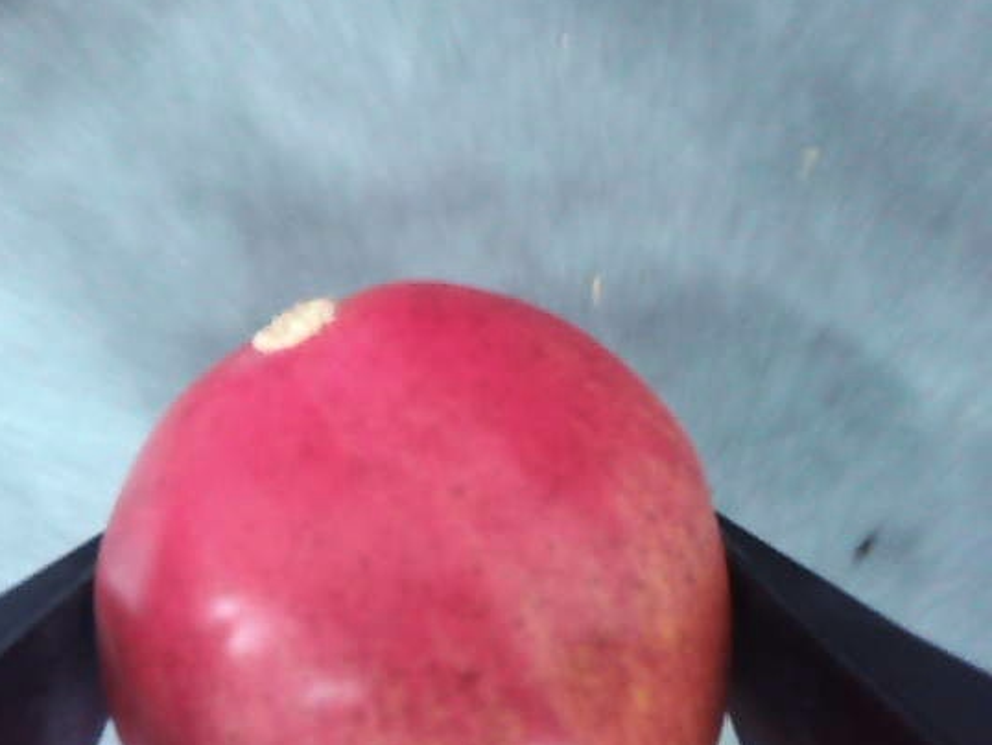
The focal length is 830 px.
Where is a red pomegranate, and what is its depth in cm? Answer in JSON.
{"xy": [421, 546], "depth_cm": 7.4}
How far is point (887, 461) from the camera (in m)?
0.148
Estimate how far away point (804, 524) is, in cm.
15.2
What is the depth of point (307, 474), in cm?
7.8
